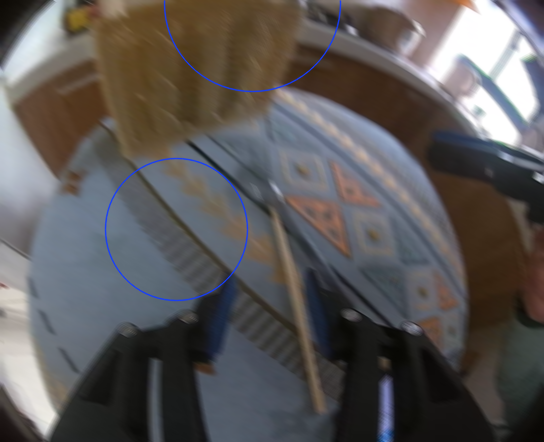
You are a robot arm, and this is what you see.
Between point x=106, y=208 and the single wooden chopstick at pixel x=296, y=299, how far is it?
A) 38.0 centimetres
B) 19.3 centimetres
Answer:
B
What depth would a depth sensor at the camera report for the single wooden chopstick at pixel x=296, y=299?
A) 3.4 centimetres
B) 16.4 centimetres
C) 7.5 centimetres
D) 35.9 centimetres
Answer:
B
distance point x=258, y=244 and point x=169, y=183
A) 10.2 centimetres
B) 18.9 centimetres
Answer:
A
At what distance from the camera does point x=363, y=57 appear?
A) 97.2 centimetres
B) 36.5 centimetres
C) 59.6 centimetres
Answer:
B
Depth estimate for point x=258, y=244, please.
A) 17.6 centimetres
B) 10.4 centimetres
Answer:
A
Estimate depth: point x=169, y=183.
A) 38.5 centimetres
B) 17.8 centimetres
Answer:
B
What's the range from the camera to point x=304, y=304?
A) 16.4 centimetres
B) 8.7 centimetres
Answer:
A
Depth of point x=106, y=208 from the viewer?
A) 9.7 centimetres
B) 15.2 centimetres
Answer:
B
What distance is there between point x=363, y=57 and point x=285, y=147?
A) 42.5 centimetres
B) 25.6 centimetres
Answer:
A
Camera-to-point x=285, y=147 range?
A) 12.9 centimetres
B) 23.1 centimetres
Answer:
B
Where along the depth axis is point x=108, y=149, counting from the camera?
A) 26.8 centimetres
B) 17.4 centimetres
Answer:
B
